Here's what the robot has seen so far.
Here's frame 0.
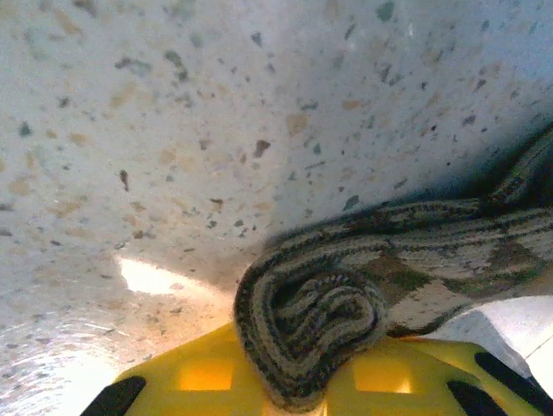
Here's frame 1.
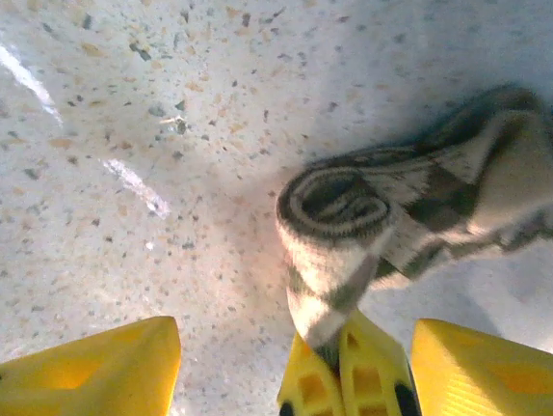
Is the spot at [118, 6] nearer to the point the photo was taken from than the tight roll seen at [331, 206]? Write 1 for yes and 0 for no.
1
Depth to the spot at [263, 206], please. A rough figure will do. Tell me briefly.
Approximately 132 mm.
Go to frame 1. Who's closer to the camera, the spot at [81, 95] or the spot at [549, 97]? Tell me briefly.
Going with the spot at [81, 95].
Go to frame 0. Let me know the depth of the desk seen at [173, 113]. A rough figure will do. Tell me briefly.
50 mm, roughly.
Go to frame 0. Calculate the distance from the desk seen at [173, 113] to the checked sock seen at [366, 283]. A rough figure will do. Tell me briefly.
Straight line: 55 mm.
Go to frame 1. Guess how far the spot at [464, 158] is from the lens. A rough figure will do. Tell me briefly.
Estimated at 123 mm.
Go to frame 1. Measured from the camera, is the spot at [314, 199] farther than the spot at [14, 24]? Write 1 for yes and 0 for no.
1
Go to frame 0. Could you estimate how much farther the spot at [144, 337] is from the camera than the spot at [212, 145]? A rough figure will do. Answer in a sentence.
That's about 31 mm.
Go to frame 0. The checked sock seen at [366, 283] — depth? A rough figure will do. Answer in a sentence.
The checked sock seen at [366, 283] sits about 82 mm away.
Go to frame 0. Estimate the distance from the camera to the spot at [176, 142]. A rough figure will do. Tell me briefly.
Maybe 53 mm.
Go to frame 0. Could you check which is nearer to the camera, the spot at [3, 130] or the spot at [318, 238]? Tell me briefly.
Should be the spot at [3, 130].
